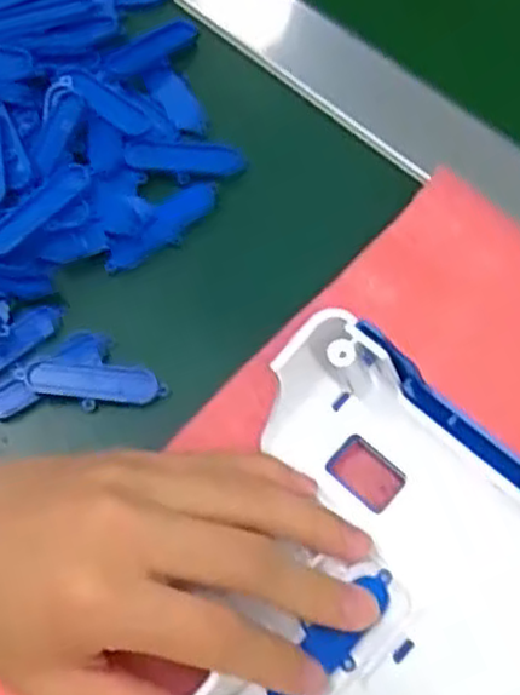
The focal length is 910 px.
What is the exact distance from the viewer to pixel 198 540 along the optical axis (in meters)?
0.280

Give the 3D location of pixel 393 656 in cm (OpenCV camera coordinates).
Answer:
(4.4, 10.1, 30.0)

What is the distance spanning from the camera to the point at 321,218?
41.4 centimetres

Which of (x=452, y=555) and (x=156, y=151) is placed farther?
(x=156, y=151)

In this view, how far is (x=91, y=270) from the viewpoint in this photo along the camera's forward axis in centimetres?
38.5

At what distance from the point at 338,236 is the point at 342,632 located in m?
0.187

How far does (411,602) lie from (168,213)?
7.50 inches

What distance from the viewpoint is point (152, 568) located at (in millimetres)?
274

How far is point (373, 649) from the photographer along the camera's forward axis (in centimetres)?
30.2

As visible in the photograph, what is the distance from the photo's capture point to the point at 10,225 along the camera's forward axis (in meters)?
0.374

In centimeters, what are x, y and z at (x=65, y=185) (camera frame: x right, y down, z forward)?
(-8.1, -6.8, 38.0)

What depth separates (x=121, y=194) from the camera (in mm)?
387

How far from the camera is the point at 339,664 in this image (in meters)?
0.299

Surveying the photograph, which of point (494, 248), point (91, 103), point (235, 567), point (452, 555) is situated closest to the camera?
point (235, 567)

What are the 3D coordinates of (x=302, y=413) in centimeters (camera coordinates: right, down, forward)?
(1.6, 2.5, 34.1)

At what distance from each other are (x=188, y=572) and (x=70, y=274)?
0.156m

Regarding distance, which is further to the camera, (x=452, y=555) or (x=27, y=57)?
(x=27, y=57)

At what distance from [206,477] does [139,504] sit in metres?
0.028

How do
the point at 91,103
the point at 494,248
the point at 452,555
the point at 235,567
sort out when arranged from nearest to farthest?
the point at 235,567
the point at 452,555
the point at 494,248
the point at 91,103

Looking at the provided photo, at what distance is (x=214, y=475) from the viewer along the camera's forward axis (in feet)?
1.005

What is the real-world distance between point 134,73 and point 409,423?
0.208m

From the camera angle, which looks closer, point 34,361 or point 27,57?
point 34,361

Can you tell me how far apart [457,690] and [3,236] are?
24.2 cm
